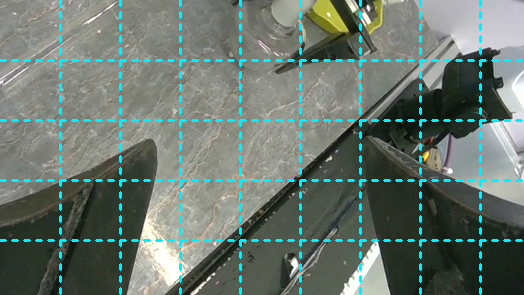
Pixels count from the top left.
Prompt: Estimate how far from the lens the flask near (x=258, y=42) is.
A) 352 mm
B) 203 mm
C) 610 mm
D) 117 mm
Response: A) 352 mm

